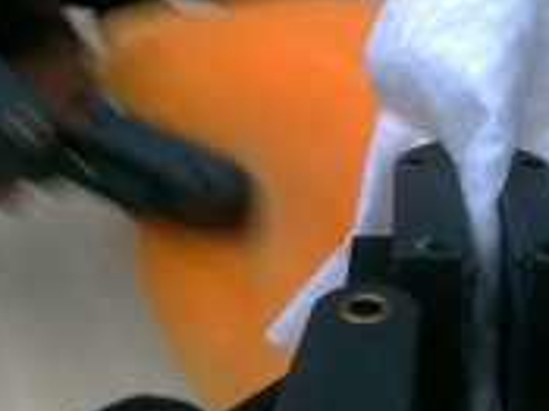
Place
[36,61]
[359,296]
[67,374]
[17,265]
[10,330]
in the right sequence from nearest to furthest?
1. [359,296]
2. [36,61]
3. [67,374]
4. [10,330]
5. [17,265]

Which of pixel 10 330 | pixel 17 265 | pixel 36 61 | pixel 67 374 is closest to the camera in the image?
pixel 36 61

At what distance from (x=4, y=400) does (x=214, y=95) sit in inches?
6.54

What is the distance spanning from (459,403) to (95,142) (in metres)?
0.088

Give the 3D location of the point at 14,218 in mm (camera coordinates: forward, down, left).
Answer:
(338, 5, 116)

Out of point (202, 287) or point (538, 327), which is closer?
point (538, 327)

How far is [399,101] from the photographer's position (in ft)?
0.344

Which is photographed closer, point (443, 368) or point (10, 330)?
point (443, 368)

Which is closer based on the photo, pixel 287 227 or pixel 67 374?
pixel 287 227

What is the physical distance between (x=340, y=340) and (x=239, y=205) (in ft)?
0.216

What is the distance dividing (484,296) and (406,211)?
16 millimetres

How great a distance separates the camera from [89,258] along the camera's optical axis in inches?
11.86

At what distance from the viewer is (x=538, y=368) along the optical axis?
0.237 feet

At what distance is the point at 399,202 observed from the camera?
0.083 meters

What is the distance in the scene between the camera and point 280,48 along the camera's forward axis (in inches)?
5.53

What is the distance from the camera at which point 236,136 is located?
135 mm

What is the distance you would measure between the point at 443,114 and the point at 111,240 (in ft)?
0.764

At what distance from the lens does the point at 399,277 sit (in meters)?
0.073

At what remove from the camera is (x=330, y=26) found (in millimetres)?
141

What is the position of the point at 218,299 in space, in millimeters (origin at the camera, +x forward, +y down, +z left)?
(133, 17, 10)

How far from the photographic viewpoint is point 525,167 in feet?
0.297

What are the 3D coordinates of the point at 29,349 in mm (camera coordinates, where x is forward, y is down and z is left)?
(274, 52, 87)
